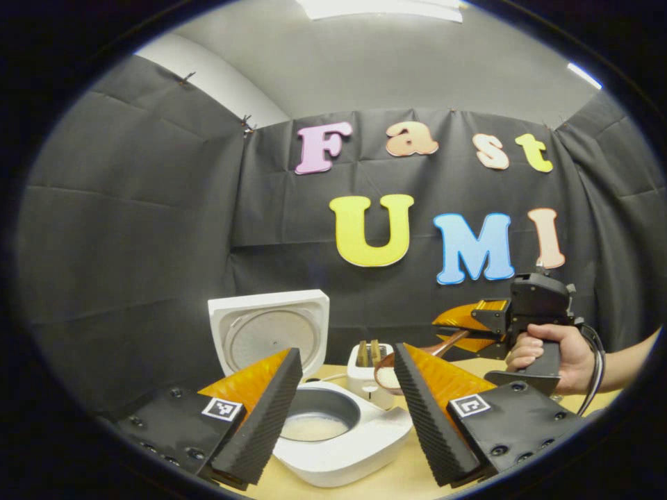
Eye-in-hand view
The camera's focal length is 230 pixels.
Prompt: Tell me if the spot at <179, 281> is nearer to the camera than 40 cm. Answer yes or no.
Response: no

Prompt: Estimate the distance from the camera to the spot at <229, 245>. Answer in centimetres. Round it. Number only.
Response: 101

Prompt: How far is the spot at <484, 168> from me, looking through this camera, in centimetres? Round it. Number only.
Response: 76

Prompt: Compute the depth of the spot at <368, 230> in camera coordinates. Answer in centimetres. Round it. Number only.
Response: 92

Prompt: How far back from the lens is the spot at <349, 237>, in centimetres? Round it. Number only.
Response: 92

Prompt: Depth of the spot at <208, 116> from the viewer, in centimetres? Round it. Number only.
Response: 82

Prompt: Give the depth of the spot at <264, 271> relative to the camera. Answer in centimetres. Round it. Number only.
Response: 97

